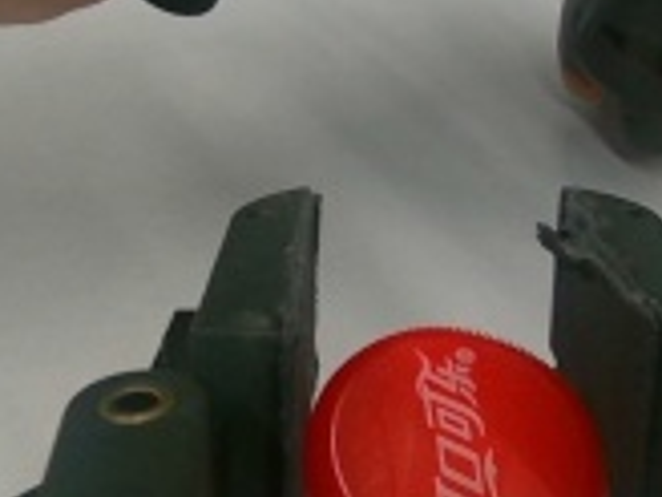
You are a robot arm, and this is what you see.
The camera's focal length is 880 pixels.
What's the depth of the spot at pixel <316, 434> in this frame? (Unit: centimetres) -> 8.2cm
the depth at the spot at pixel <603, 349>? (Unit: centimetres) -> 8.3cm
Using depth, how far is the spot at pixel <10, 478> from the spot at pixel <546, 377>? (Unit: centimetres) -> 15.6cm
